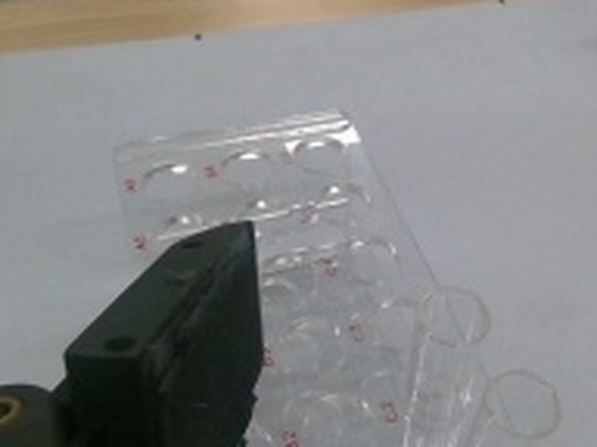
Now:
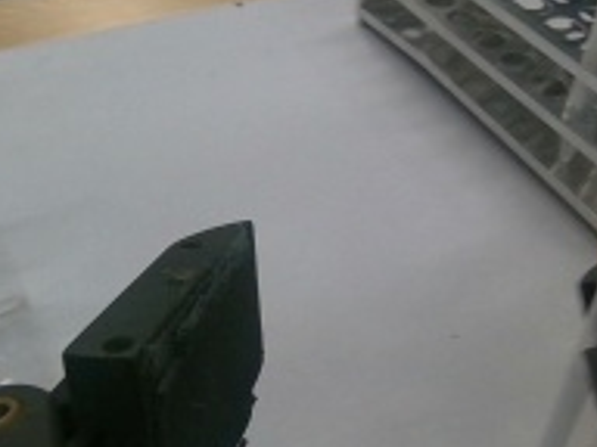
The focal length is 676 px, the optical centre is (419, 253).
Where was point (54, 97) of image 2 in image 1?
[347, 70]
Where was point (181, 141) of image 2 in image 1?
[461, 123]
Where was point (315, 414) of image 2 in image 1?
out of view
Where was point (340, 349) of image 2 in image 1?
out of view
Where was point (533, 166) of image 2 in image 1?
out of view
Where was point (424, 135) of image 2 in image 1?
out of view
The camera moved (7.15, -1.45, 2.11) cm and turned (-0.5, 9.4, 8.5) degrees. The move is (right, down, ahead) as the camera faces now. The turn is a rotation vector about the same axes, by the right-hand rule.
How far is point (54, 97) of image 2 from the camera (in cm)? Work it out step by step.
Same point in image 1: (347, 70)
Lens distortion: small
Without the rotation = (347, 70) rotated by (0.5, -9.4, -8.5) degrees = (204, 79)
Shift in x = 204 - 54 = 150 px
Pixels from centre = 204 - 419 = -215 px
Depth = (focal length * move right - pixels from centre * move ahead) / shift = (676 * 7.15 - (-215) * 2.11) / 150 = (4833.4 - (-453.65)) / 150 = 5287.05 / 150 = 35.2 cm
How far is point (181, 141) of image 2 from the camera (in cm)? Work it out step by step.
Same point in image 1: (461, 123)
Lens distortion: small
Without the rotation = (461, 123) rotated by (0.5, -9.4, -8.5) degrees = (330, 120)
Shift in x = 330 - 181 = 149 px
Pixels from centre = 330 - 419 = -89 px
Depth = (focal length * move right - pixels from centre * move ahead) / shift = (676 * 7.15 - (-89) * 2.11) / 149 = (4833.4 - (-187.79)) / 149 = 5021.19 / 149 = 33.7 cm
